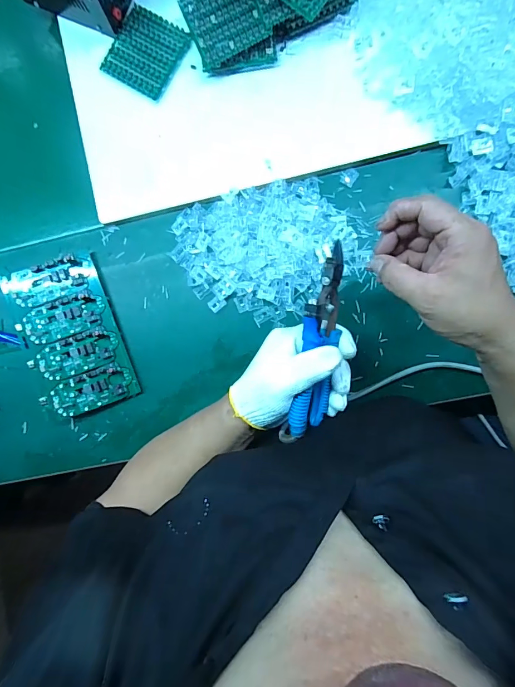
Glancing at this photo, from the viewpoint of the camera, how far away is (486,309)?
284mm

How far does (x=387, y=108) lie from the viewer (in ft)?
1.413

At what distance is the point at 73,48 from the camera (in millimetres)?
470

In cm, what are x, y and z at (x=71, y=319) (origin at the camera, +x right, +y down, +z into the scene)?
(-22.7, -2.9, 46.2)

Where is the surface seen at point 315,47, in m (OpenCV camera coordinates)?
(0.068, -0.344, 0.438)

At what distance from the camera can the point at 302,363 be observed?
34.4 centimetres

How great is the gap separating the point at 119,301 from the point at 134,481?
0.216 m

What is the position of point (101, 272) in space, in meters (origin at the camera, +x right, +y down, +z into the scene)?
(-0.197, -0.090, 0.479)

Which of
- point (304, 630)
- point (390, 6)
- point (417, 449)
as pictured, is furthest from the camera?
point (390, 6)

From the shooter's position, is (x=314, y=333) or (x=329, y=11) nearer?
(x=314, y=333)

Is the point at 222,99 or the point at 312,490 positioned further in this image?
the point at 222,99

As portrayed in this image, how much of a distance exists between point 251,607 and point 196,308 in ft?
1.092

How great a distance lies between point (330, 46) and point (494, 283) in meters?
0.347

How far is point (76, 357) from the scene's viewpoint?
0.459m

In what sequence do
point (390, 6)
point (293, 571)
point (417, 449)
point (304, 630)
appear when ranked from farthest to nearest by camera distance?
1. point (390, 6)
2. point (417, 449)
3. point (293, 571)
4. point (304, 630)

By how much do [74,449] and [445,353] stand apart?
0.471 meters

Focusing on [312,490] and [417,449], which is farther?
[417,449]

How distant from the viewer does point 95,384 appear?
0.459m

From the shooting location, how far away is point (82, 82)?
46.0 cm

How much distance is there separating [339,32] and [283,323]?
33.7 centimetres

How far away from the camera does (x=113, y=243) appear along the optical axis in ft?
1.551

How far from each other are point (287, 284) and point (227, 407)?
15.9 centimetres

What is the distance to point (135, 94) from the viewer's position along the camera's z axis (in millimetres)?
459
